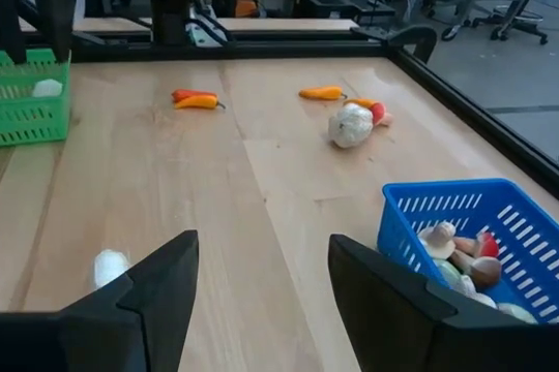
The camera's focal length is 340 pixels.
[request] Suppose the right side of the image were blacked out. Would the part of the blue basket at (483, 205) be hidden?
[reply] Yes
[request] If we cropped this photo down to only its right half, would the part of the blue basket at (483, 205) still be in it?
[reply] Yes
